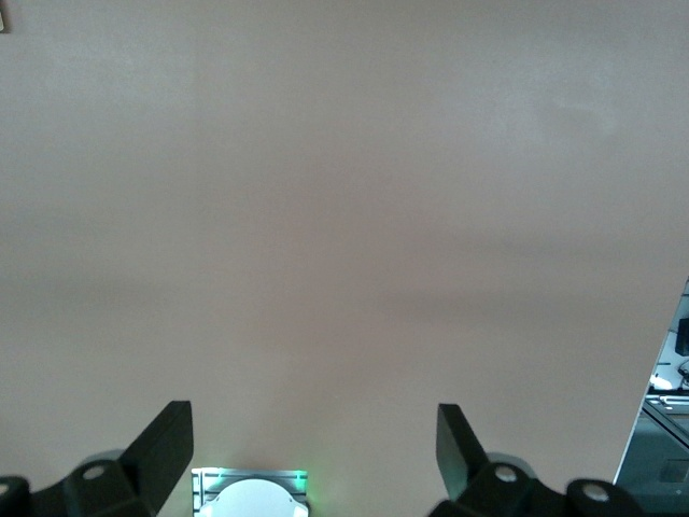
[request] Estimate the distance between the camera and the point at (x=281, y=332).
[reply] 64.1 cm
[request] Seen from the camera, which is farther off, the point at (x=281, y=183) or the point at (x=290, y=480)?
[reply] the point at (x=290, y=480)
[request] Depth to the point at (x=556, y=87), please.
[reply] 55.8 cm
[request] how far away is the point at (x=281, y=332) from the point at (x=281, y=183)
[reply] 22.7 cm
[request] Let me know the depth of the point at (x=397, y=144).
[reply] 56.7 cm
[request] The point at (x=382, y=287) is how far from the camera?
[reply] 62.9 cm
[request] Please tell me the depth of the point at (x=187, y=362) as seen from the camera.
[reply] 64.6 cm
